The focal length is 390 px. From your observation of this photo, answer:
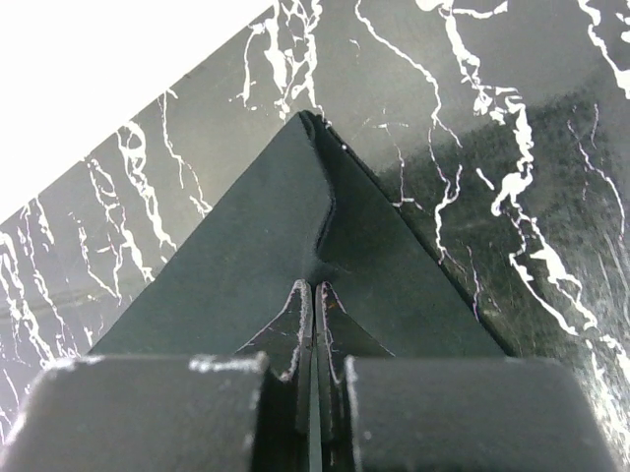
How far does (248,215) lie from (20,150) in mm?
251

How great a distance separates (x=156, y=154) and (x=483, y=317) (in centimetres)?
23.1

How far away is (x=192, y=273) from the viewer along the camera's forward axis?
9.77 inches

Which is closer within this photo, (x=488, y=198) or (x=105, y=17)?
(x=488, y=198)

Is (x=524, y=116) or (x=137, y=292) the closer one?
(x=524, y=116)

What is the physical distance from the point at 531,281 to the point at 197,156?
8.10 inches

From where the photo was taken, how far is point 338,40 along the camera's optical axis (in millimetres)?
201

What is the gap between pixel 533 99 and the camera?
0.167m

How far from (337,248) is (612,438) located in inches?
6.04

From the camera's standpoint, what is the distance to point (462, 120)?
0.180 meters

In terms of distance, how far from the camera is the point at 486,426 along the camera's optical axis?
0.101ft

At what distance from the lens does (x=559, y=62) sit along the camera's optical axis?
161mm

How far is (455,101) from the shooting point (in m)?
0.180

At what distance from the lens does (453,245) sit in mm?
190

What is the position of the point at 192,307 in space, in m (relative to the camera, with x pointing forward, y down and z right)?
(0.252, 0.044, -0.083)

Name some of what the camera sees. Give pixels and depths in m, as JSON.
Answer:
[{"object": "black t-shirt", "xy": [266, 247], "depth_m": 0.224}]

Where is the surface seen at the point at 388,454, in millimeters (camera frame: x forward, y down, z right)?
(29, 17, 5)
